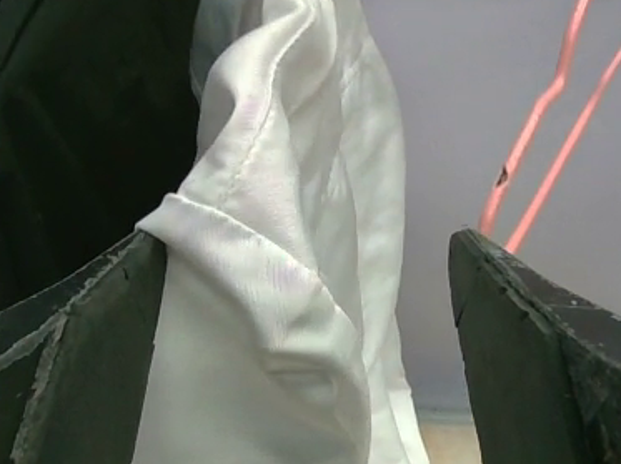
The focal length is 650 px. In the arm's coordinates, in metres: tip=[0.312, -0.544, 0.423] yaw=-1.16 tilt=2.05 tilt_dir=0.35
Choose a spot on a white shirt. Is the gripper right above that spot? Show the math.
White shirt: at (282, 448)
Where the gripper would land: (307, 246)
Gap right in the image ≈ -0.013 m
Gap up in the image ≈ -0.014 m
Image right, in the arm's axes = (cos(yaw), sin(yaw)) = (cos(-1.16), sin(-1.16)) = (0.399, -0.917)
Image up, in the arm's axes = (-sin(yaw), cos(yaw)) = (0.917, 0.399)
Move = gap right × image right + gap up × image up = -0.013 × (0.399, -0.917) + (-0.014) × (0.917, 0.399) = (-0.018, 0.006) m
Goal = tip + move = (0.312, -0.544) + (-0.018, 0.006) = (0.294, -0.538) m
Distance to move = √((-0.018)² + 0.006²) = 0.019 m
Lined up (within 0.02 m)? 0.019 < 0.02, so yes
